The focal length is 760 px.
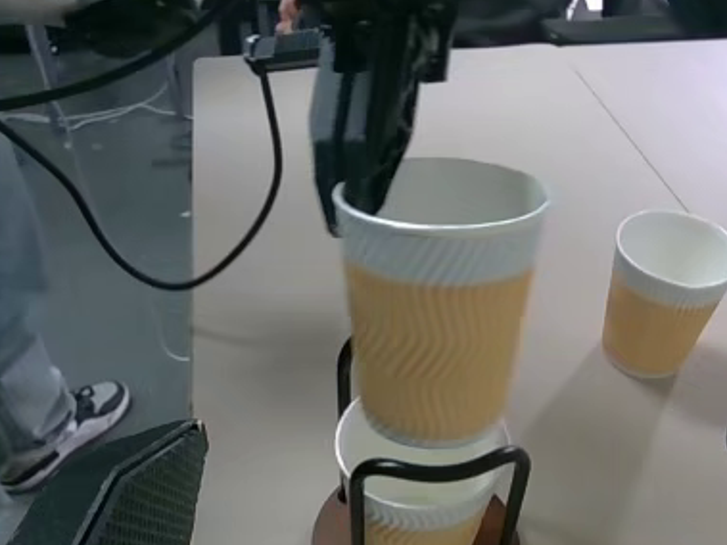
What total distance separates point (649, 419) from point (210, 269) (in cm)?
31.9

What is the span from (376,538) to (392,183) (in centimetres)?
14.9

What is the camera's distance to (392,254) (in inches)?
9.20

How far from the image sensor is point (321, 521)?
384mm

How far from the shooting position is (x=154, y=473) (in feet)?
0.272

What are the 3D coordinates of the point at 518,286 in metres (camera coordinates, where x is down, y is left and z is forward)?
(0.005, -0.051, 0.246)

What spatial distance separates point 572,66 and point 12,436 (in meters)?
0.938

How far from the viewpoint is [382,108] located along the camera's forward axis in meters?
0.265

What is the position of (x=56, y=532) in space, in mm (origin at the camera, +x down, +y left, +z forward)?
(24, 28, 68)

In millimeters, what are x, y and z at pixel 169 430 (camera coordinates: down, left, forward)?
(20, 24, 93)

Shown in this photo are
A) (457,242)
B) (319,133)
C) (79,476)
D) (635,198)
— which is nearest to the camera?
(79,476)

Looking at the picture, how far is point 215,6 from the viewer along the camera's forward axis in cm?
39.1

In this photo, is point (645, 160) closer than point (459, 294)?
No

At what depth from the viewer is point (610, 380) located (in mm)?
475

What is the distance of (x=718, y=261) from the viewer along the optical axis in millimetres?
456

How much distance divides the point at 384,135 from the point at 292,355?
246mm

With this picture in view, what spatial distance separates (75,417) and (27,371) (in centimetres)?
20.5

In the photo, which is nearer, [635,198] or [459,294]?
[459,294]

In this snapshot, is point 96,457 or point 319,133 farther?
point 319,133

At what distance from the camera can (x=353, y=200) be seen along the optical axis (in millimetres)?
265

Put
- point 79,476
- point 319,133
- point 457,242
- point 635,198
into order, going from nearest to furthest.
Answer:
1. point 79,476
2. point 457,242
3. point 319,133
4. point 635,198

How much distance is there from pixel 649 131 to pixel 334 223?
549 millimetres

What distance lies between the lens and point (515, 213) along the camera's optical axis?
272 mm
